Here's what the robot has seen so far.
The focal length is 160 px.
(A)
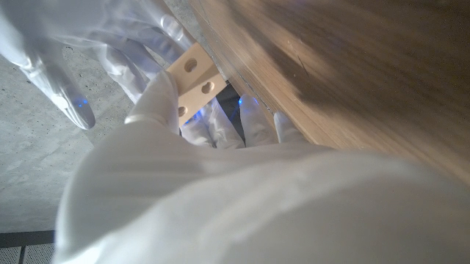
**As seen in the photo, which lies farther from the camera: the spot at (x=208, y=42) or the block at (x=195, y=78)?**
spot at (x=208, y=42)

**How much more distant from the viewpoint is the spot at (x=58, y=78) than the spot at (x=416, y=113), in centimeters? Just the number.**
6.4

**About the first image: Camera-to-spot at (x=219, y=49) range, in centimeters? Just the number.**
52.2

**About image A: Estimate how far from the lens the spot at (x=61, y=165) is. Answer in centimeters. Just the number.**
80.7

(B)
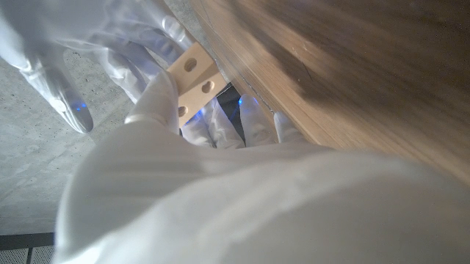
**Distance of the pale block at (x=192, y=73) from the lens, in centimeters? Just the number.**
11.6

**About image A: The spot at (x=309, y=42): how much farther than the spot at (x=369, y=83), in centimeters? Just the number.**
2.8

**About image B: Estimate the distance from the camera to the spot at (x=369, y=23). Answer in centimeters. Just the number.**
8.6

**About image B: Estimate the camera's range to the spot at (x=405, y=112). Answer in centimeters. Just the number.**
9.5

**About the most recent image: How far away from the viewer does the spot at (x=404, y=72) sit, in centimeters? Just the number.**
8.4

